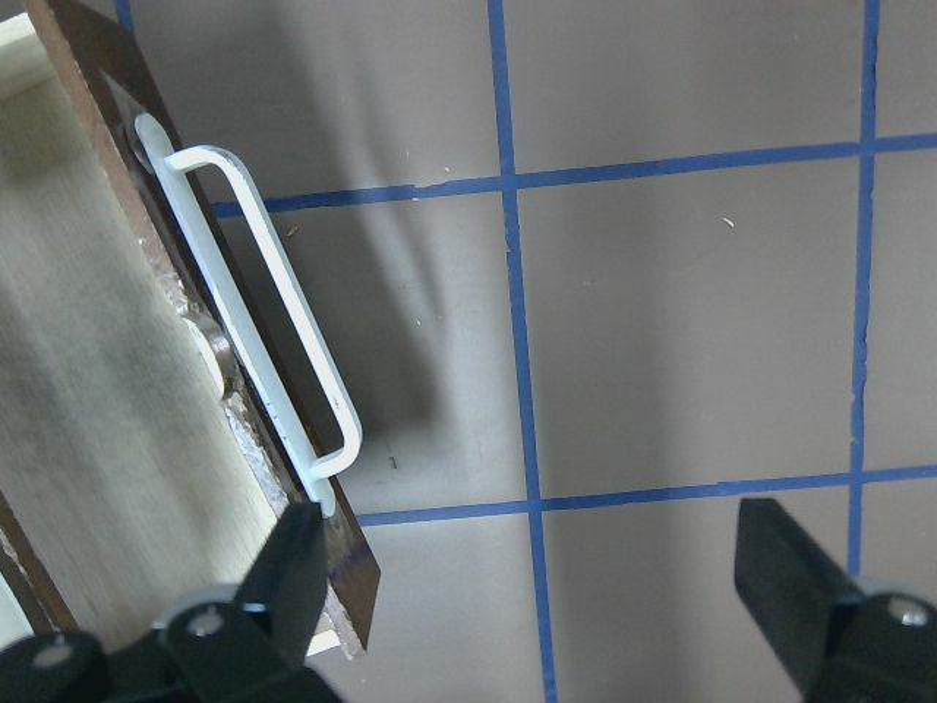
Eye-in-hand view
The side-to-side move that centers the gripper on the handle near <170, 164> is 15.8 cm left.
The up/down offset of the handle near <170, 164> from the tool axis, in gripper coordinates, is 8.9 cm up.
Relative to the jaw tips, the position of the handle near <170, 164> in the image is higher.
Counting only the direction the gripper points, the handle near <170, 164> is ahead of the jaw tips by 17.5 cm.
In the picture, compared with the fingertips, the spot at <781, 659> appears lower.
